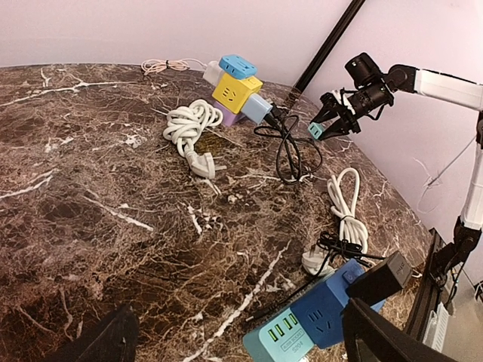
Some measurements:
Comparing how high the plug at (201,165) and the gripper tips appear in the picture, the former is higher.
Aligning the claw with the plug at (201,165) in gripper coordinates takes 2 inches left and 1 inch down.
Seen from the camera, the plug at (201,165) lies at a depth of 13 inches.
